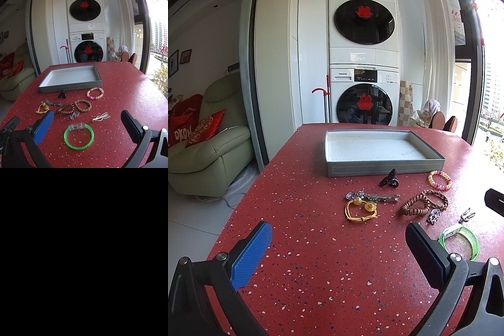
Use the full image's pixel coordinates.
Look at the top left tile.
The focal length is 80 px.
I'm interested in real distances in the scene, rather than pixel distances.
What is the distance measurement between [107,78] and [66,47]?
3.042ft

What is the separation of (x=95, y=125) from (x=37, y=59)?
1283 mm

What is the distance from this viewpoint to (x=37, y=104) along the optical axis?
28.6 cm

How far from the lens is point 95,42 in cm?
119.6

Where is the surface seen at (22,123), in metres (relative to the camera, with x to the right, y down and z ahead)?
(-0.231, 0.142, 0.202)

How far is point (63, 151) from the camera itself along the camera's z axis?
0.14 meters

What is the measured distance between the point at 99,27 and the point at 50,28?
0.79 meters

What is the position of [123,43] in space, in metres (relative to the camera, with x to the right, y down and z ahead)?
(0.638, -0.682, 1.073)

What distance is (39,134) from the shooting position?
0.202ft

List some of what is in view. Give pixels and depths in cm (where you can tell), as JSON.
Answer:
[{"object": "red worktop", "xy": [128, 90], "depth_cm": 30.9}, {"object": "small silver charm", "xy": [74, 115], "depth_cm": 22.6}, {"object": "braided bracelet", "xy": [83, 106]}, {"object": "green bangle", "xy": [79, 136]}, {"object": "pale hair clip", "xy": [101, 117], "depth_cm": 21.4}, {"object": "brown coil band", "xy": [65, 108]}]

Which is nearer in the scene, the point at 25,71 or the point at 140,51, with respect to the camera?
the point at 25,71

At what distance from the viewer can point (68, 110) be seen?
0.25m

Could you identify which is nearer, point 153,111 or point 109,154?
point 109,154

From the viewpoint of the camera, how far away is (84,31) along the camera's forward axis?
3.635 ft

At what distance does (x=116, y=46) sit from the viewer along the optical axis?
1.31m

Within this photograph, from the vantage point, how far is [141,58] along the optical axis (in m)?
0.88

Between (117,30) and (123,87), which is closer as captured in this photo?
(123,87)

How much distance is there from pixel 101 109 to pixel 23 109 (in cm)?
32.9
